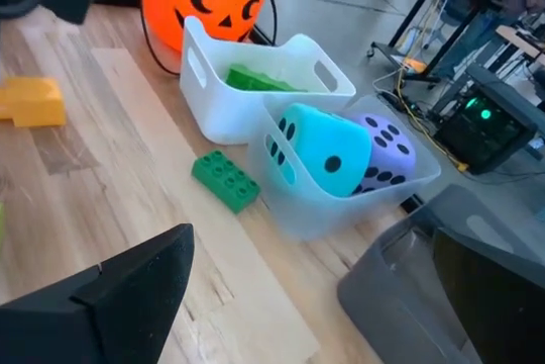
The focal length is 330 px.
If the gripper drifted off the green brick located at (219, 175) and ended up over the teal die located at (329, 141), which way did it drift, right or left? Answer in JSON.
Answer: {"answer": "right"}
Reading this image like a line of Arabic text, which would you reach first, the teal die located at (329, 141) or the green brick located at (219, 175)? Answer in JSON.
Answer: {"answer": "the teal die"}
